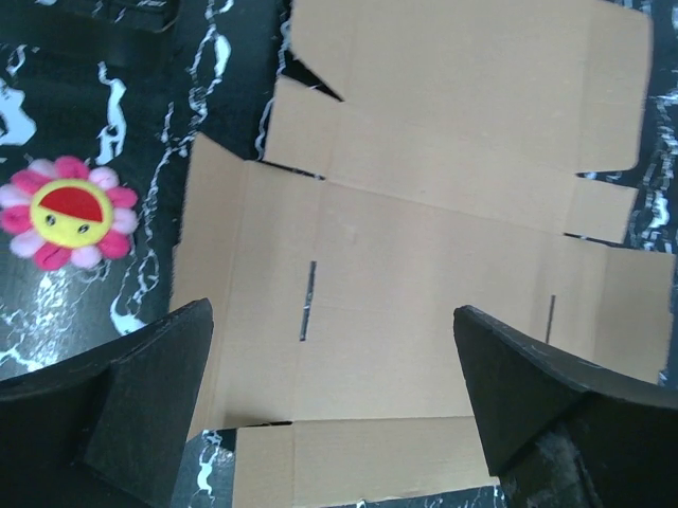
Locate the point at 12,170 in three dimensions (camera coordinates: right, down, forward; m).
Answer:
(-0.186, -0.049, 0.232)

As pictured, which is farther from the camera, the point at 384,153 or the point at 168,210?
the point at 384,153

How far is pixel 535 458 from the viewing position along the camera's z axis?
0.287ft

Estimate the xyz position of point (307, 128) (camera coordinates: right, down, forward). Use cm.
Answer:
(-2.4, -9.3, 29.8)

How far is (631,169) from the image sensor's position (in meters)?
0.44

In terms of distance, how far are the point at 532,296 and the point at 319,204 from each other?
9.08 inches

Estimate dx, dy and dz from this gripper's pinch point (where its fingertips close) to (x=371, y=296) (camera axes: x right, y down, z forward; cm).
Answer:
(2.6, 1.1, 17.6)

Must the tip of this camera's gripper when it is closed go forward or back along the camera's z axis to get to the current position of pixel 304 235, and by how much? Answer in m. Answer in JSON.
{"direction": "forward", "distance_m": 0.152}

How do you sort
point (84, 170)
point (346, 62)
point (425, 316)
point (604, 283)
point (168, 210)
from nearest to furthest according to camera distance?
point (84, 170) < point (168, 210) < point (346, 62) < point (425, 316) < point (604, 283)

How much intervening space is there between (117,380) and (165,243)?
0.20 meters

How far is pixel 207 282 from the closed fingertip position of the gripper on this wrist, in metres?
0.15

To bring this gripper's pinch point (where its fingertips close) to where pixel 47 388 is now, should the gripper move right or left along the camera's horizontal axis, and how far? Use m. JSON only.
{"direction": "left", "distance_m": 0.048}

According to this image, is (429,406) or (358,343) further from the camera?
(429,406)

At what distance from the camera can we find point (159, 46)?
258 mm

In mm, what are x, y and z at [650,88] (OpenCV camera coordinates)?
(341, -186, 449)

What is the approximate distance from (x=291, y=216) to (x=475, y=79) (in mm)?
204

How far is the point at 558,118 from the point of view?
1.301 ft

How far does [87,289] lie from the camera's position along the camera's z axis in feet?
0.82

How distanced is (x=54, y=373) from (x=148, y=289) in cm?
19.4

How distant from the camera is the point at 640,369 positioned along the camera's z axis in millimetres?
464

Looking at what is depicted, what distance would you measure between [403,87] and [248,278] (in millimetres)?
193

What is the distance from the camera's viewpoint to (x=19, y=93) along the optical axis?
23.1cm

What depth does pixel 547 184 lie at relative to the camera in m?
0.39

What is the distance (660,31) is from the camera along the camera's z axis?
449 millimetres

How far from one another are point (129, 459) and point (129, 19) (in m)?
0.26

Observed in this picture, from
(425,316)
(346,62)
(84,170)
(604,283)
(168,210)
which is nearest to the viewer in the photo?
(84,170)
